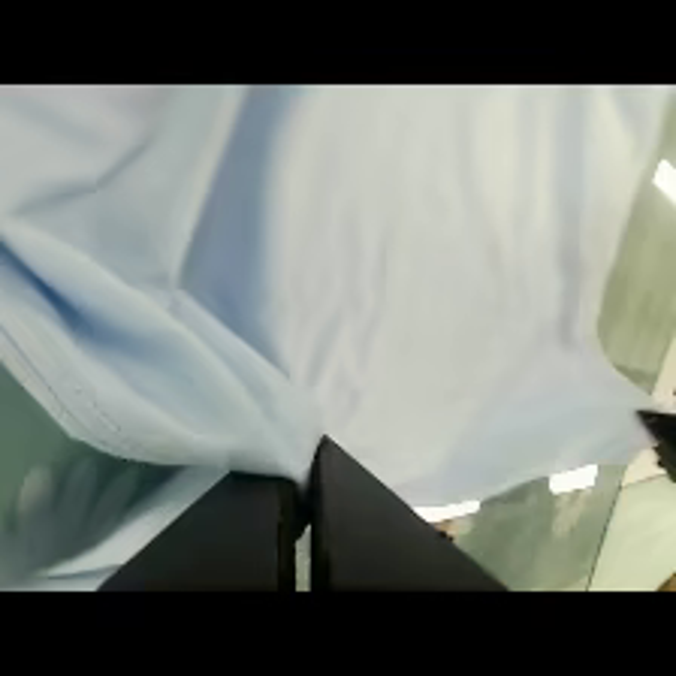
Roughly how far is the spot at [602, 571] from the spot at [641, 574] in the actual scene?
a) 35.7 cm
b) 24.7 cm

b

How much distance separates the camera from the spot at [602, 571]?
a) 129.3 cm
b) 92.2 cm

b

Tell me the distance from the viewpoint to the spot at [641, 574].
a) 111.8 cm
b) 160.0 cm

a

